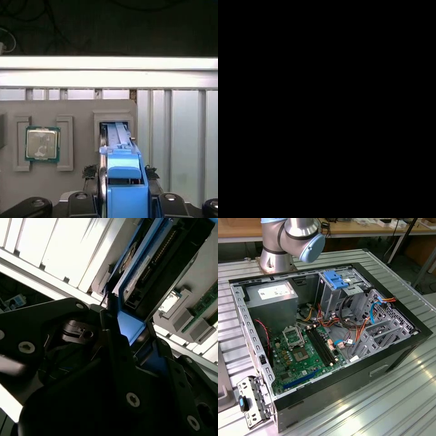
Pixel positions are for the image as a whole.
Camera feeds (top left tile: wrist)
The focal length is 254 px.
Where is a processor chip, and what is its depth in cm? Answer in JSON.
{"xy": [41, 144], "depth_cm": 26.9}
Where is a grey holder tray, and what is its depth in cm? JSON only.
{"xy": [82, 115], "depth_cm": 28.1}
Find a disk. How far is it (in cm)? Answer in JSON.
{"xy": [122, 175], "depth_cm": 13.3}
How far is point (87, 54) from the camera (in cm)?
110.7
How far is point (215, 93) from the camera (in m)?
0.289
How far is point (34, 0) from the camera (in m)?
1.108
